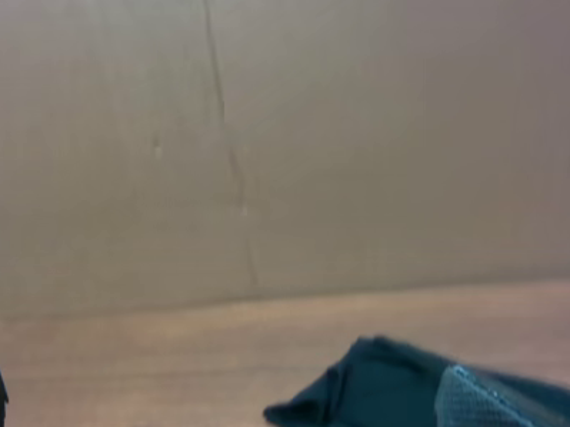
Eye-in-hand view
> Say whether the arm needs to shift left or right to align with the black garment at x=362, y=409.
I'm going with right.
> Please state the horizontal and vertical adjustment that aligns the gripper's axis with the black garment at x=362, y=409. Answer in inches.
Shift 5 in right and 10 in down.
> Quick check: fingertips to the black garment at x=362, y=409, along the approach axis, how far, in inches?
10 in ahead.
